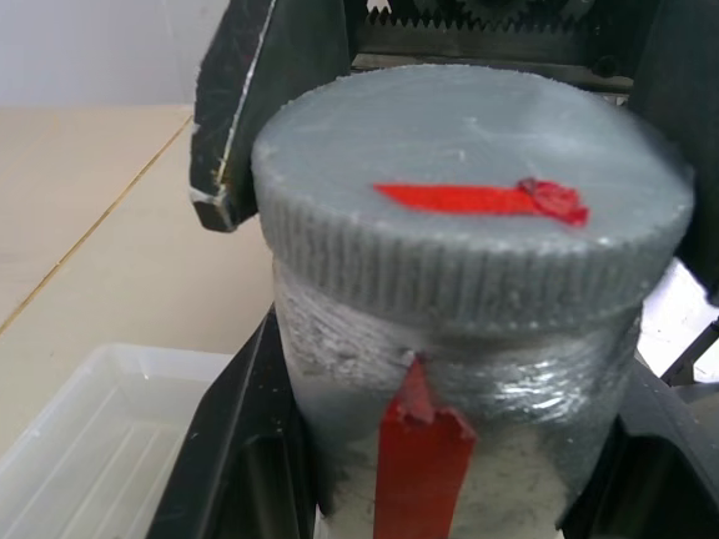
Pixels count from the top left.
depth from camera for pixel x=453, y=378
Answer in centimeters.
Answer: approximately 5.2 centimeters
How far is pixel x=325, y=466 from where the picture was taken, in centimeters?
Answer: approximately 6.5 centimeters
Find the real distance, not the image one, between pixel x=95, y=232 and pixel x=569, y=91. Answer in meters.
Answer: approximately 0.417 meters
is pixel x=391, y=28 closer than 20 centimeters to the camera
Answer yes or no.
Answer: yes
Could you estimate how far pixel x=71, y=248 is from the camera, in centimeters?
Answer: approximately 38.5 centimeters
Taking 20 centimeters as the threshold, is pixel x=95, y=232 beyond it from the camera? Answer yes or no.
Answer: yes
